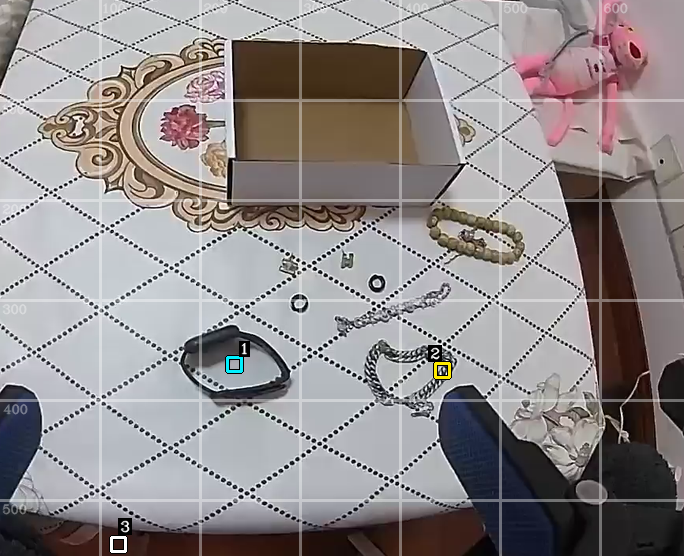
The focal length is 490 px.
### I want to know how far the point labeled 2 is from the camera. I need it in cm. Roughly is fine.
38 cm

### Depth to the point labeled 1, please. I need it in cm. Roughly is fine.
35 cm

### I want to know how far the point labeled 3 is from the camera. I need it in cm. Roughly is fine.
64 cm

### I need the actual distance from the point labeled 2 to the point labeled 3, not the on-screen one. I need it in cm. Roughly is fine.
61 cm

